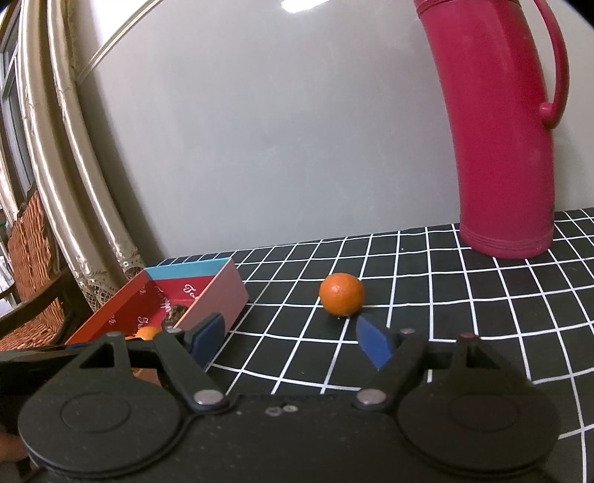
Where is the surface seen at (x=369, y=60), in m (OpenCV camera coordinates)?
(0.108, -0.261, 0.296)

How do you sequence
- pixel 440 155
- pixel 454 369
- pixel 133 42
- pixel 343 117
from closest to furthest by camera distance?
pixel 454 369 → pixel 440 155 → pixel 343 117 → pixel 133 42

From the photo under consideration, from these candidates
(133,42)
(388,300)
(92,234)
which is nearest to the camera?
(388,300)

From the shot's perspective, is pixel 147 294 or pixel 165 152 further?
pixel 165 152

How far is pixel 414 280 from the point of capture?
0.266 meters

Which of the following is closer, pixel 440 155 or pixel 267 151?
pixel 440 155

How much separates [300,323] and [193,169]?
0.379 m

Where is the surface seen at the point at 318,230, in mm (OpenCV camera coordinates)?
(47, -37, 457)

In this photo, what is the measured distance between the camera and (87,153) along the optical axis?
486mm

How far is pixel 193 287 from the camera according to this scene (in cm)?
35.3

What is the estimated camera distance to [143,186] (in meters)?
0.568

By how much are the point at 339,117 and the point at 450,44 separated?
20.1cm

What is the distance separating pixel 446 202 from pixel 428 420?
381mm

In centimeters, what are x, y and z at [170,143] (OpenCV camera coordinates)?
(-23.9, -21.8, 48.2)

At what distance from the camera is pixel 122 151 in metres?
0.541

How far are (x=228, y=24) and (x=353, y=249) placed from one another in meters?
0.412

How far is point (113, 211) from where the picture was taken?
555 mm

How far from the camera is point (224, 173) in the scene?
1.553 ft

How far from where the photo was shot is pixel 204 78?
0.390m

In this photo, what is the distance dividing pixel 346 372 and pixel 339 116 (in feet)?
1.079

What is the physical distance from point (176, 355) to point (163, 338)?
0.051 feet

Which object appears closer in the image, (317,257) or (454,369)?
(454,369)

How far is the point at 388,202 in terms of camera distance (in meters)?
0.389
